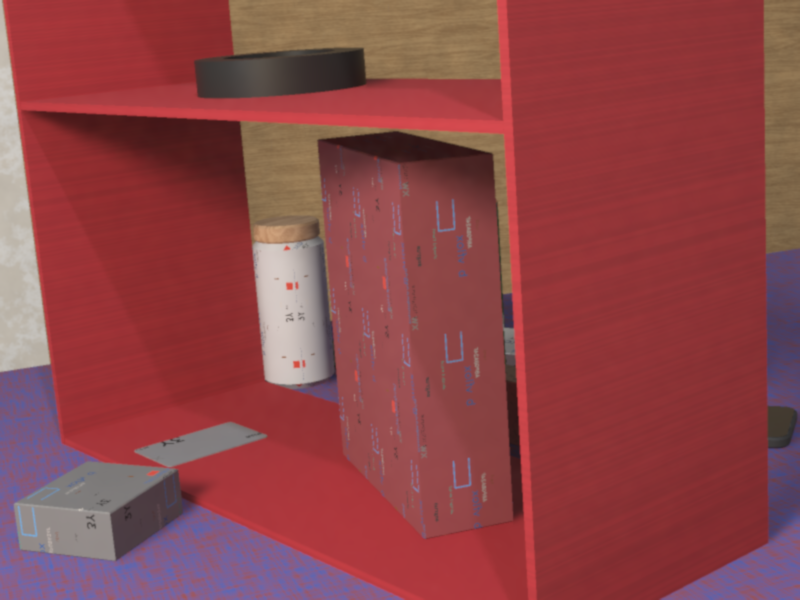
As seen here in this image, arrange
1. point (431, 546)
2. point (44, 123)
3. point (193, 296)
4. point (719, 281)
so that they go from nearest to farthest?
point (719, 281), point (431, 546), point (44, 123), point (193, 296)

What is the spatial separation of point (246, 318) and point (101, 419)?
0.153m

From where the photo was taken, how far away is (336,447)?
3.235ft

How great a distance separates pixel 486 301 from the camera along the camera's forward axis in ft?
2.602

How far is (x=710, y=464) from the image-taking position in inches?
29.07

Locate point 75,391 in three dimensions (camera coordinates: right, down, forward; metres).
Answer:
(-0.253, 0.071, 1.054)

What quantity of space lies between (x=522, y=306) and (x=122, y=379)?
53.5 centimetres

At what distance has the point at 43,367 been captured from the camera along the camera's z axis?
1.291 meters

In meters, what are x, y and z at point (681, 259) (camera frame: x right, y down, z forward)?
(0.146, -0.021, 0.699)

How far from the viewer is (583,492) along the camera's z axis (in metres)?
0.672

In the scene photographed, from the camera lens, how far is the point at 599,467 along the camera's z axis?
678 mm

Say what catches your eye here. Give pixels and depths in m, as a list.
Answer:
- jar (293, 301): 1.138 m
- box (419, 325): 0.782 m

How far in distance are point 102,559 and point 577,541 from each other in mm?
315

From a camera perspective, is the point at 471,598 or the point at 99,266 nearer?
the point at 471,598

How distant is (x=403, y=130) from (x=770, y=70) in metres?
1.117

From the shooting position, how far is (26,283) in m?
2.306

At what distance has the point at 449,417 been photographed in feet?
2.624

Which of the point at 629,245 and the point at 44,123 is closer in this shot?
the point at 629,245
